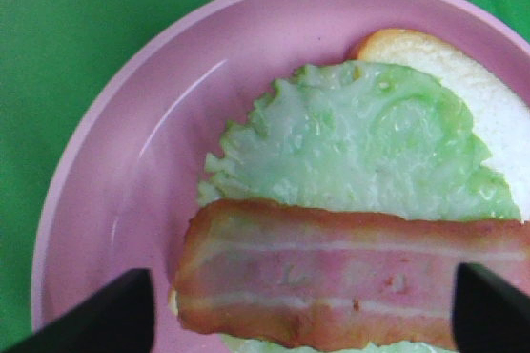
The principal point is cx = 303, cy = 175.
Input: how far is the bacon from the camera along each axis (x right, y down, z forward)? give three numbers in centimeters.
Output: (-0.3, 3.3, 15.2)
